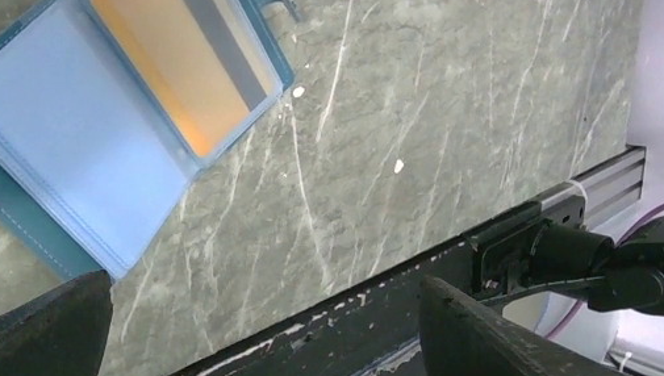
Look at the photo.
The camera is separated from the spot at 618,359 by 31.3 in.
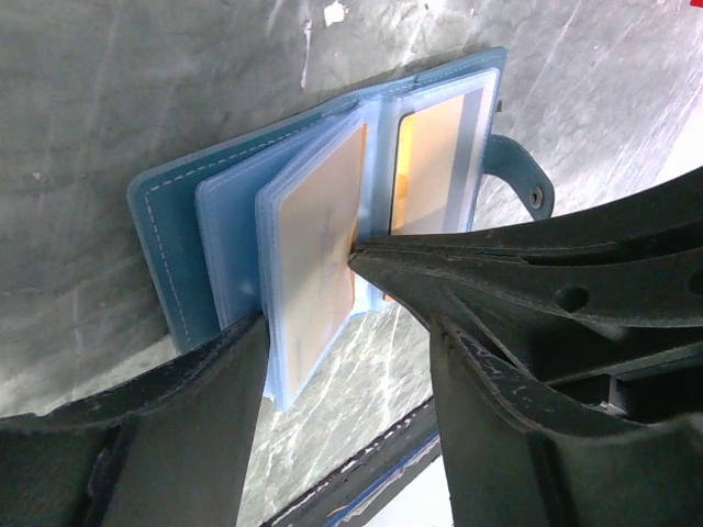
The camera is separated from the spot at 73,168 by 4.1 in.
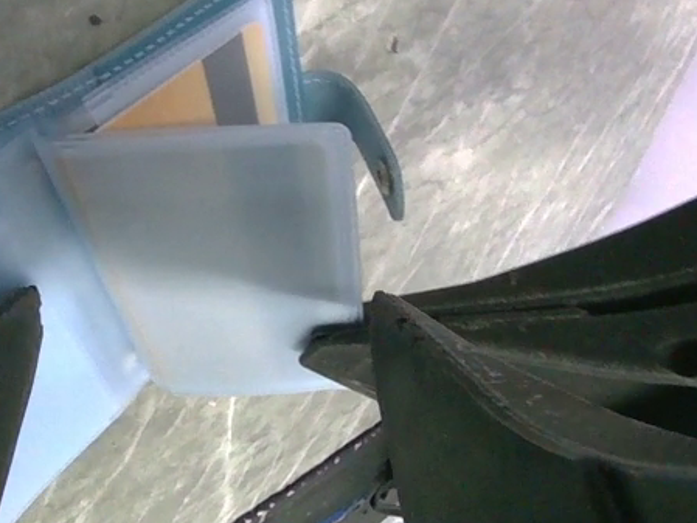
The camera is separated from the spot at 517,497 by 3.1 in.
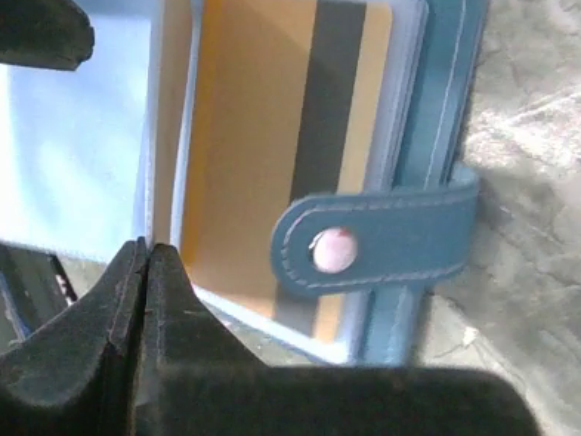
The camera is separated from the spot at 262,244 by 7.0 in.
